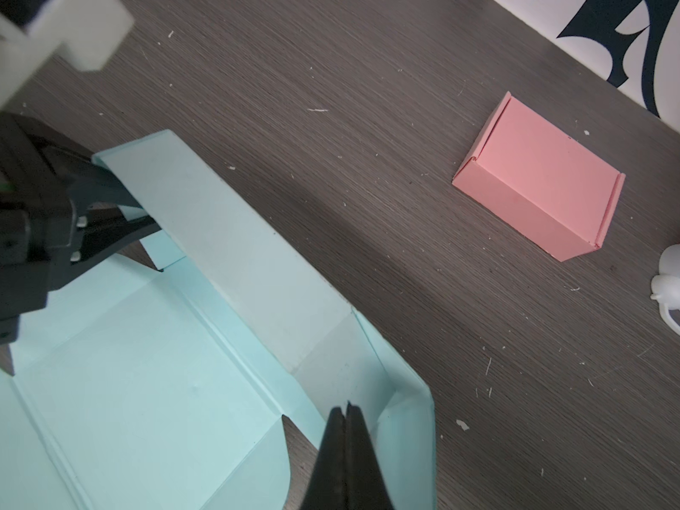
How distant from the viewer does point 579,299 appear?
0.966 feet

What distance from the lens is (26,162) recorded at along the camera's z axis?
12.3cm

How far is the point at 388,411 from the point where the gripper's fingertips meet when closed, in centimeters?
4.2

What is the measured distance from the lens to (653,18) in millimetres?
366

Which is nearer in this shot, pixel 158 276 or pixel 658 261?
pixel 158 276

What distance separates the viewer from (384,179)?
1.028 ft

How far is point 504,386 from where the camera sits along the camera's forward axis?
262 mm

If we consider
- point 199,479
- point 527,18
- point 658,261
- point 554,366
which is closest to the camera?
point 199,479

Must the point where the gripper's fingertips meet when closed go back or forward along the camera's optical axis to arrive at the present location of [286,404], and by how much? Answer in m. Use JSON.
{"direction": "forward", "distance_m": 0.128}

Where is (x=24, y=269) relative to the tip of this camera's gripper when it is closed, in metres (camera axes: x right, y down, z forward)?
(-0.120, -0.046, 0.015)

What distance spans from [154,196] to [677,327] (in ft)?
1.591

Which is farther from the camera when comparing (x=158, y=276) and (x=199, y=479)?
(x=158, y=276)

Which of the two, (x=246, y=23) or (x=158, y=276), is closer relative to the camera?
(x=158, y=276)

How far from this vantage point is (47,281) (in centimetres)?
12.0

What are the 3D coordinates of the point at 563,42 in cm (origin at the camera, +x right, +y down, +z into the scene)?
(34.4, -30.3, 42.8)

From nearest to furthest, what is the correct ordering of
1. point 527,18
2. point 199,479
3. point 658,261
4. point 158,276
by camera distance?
point 199,479
point 158,276
point 658,261
point 527,18

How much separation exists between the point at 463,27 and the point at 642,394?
0.465 metres

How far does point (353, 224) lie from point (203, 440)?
0.208 m

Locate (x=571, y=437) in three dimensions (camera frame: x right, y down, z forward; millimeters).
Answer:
(214, 157, 254)

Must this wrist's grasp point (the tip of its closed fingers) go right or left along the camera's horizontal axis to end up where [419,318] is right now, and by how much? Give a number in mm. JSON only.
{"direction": "right", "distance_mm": 73}

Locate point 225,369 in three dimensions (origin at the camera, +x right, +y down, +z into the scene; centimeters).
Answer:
(-9.0, 8.4, 22.8)

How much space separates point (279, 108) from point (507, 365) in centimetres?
34.7

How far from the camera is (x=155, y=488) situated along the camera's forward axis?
185 millimetres

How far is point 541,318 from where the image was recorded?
0.932 feet

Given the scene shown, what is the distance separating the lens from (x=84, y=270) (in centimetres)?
15.5

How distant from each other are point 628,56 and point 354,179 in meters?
0.453

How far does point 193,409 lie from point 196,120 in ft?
0.868
